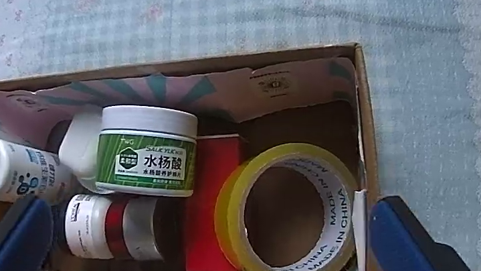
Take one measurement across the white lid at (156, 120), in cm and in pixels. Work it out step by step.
Real size: about 6.1 cm
Endpoints: (102, 116), (196, 124)
Size in the image = sqrt((196 - 102)^2 + (124 - 116)^2) = 94 px
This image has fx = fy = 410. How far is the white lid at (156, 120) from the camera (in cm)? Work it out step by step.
Depth = focal length * real size / size in the image = 410 * 6.1 / 94 = 26.6 cm
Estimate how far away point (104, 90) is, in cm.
28.5
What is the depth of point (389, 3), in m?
0.295
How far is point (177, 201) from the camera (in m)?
0.285
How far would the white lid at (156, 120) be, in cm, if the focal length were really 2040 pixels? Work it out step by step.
Depth = focal length * real size / size in the image = 2040 * 6.1 / 94 = 132.4 cm
